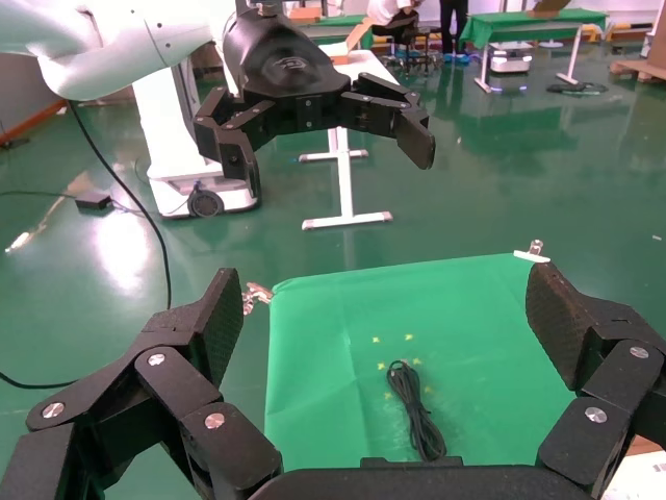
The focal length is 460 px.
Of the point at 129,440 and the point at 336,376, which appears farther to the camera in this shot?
the point at 336,376

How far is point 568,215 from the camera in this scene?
126.6 centimetres

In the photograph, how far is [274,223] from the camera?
4.458ft

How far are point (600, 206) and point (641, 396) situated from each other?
141.9 centimetres

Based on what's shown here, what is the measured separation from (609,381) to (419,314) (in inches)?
30.77

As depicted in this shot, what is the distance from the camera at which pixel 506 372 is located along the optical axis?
2.370 ft

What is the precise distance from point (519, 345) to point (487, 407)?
0.154 meters

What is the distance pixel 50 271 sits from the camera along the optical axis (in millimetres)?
1226

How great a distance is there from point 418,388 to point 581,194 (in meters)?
0.999

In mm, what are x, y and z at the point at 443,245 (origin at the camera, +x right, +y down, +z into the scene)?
(294, -12, 1188)

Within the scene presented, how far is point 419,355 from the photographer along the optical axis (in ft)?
2.516

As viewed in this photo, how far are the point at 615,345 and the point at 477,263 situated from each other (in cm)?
91.4

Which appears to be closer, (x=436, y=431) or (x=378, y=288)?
(x=436, y=431)

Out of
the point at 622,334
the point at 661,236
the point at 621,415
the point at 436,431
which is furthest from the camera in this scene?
the point at 661,236

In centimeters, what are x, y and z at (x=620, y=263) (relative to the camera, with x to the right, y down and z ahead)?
(68.5, 3.1, 104.1)

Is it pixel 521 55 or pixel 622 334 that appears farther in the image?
pixel 521 55

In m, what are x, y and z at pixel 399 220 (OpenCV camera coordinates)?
(0.193, -0.086, 1.314)

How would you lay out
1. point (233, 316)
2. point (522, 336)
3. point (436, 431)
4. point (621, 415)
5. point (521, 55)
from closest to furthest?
point (621, 415) < point (233, 316) < point (436, 431) < point (522, 336) < point (521, 55)

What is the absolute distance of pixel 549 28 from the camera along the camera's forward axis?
2.670m

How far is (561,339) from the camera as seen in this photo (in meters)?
0.123

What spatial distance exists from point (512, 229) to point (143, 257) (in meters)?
1.013

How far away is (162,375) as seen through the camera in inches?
3.79

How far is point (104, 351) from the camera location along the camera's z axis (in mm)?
942
